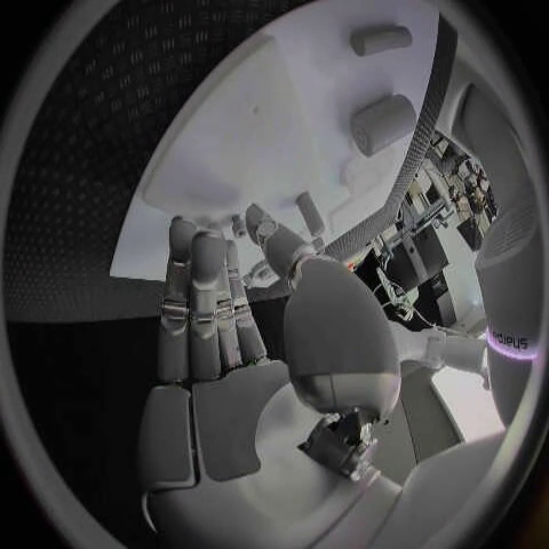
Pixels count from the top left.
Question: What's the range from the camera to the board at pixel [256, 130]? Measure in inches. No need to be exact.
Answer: 3 in or so.

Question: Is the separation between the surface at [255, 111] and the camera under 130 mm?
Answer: Yes.

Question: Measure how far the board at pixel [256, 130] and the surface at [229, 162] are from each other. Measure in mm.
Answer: I get 24 mm.

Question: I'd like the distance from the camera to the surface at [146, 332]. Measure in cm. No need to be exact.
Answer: I'd estimate 25 cm.

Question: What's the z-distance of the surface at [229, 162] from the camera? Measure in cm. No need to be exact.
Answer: 9 cm or so.

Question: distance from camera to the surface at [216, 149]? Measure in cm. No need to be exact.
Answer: Around 8 cm.

